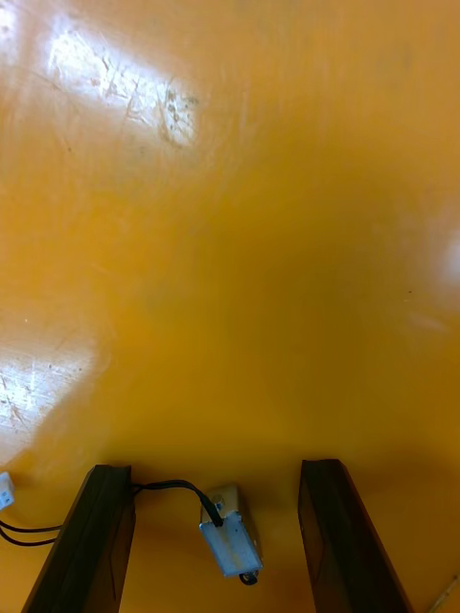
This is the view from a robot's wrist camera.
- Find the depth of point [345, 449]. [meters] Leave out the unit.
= 0.096
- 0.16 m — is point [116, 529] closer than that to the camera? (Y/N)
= Y
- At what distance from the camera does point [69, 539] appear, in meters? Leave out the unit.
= 0.076
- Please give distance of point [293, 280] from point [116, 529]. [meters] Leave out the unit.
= 0.068
